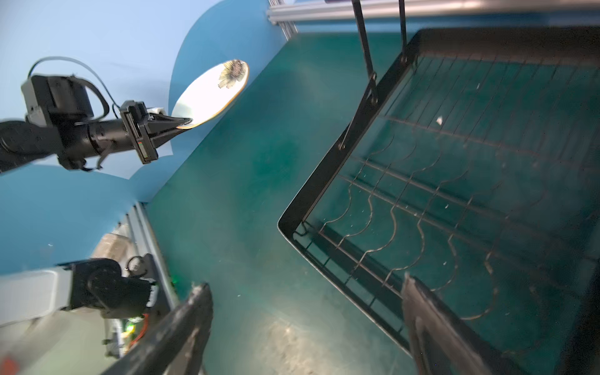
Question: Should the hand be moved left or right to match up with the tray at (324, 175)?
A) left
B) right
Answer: B

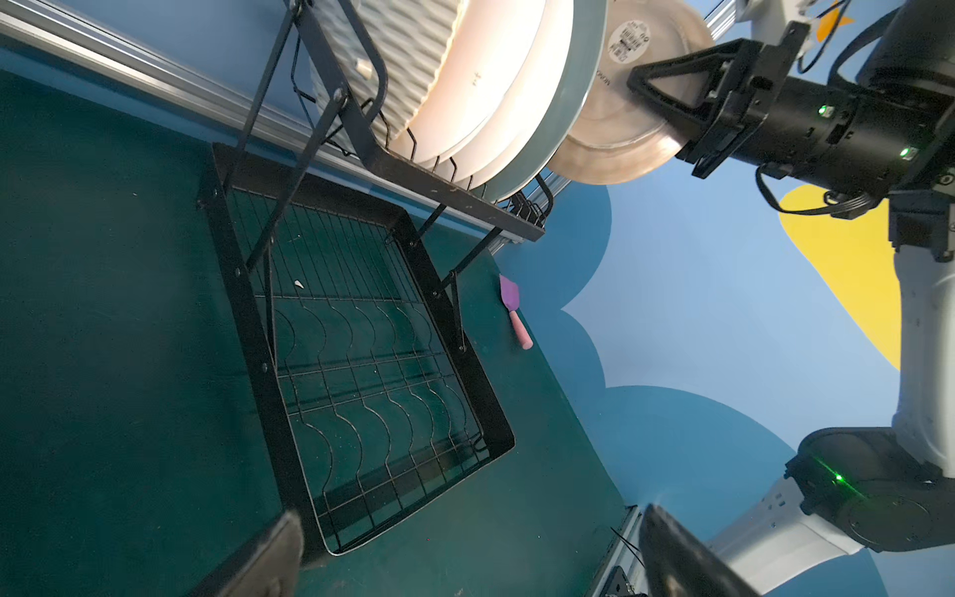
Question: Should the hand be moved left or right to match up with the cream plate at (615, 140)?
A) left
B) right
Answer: B

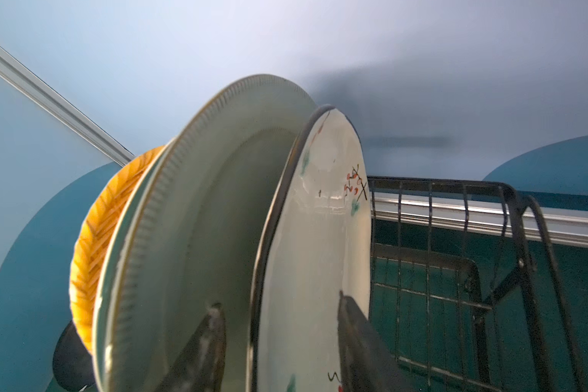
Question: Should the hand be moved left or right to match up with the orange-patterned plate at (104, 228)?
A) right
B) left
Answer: B

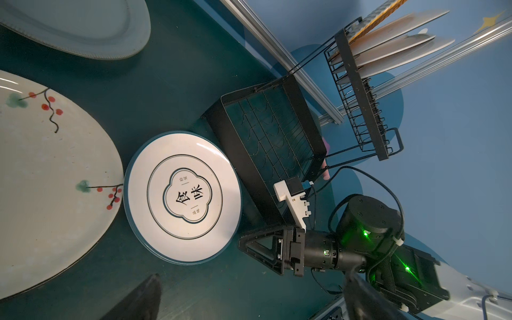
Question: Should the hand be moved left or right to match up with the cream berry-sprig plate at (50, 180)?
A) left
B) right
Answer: A

